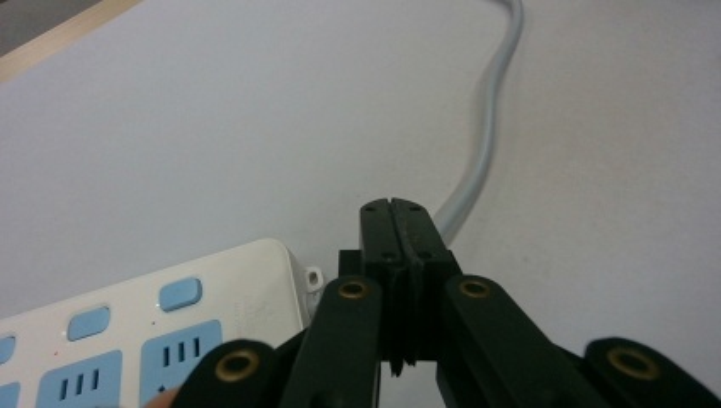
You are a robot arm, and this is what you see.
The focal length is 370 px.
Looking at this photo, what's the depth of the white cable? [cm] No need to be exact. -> 20
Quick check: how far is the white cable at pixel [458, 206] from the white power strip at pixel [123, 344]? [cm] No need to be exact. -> 17
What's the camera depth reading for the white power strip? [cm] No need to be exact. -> 16
